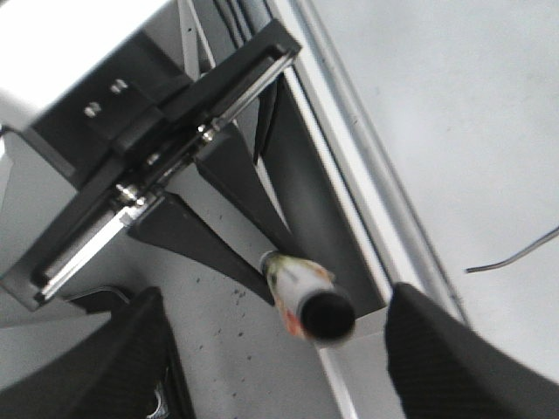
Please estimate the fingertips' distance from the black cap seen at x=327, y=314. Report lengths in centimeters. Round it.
2 cm
